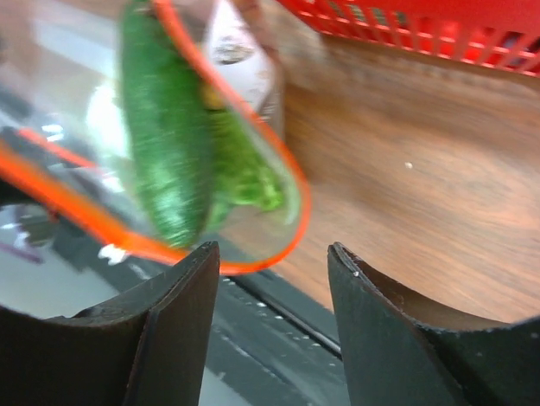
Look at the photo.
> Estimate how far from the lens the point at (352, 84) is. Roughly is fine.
12 inches
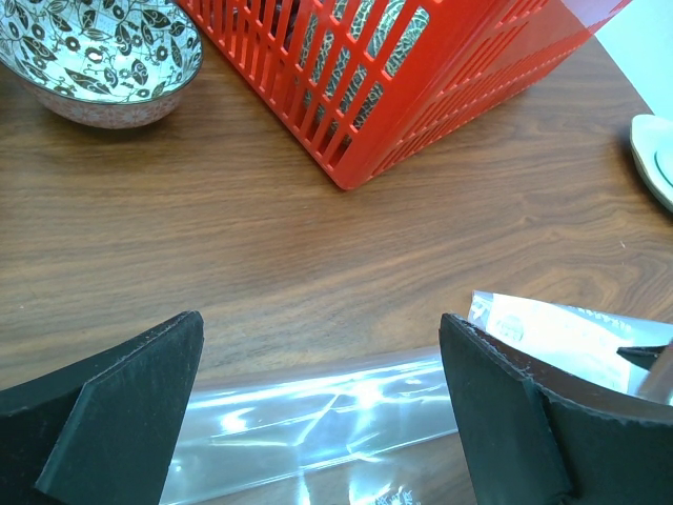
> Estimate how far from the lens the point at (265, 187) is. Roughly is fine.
12 inches
